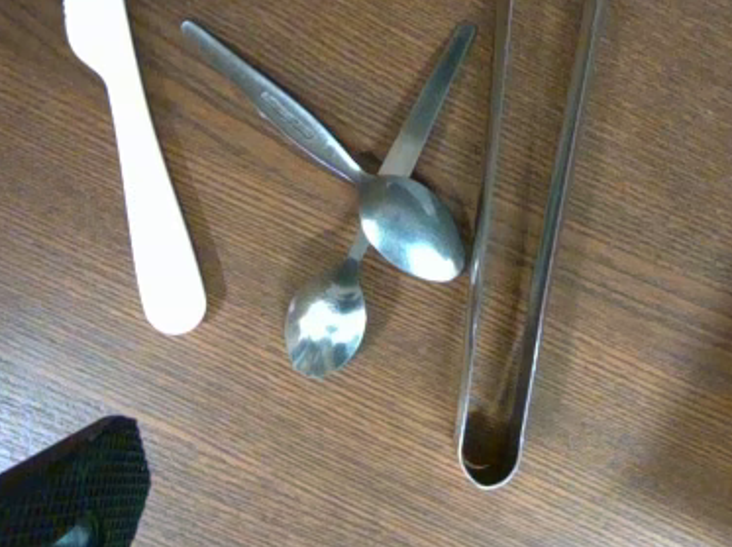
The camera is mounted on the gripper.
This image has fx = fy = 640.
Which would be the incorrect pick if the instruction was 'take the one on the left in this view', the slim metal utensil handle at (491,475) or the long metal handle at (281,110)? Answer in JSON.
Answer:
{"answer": "the slim metal utensil handle"}
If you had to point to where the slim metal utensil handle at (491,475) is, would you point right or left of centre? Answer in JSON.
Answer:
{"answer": "right"}
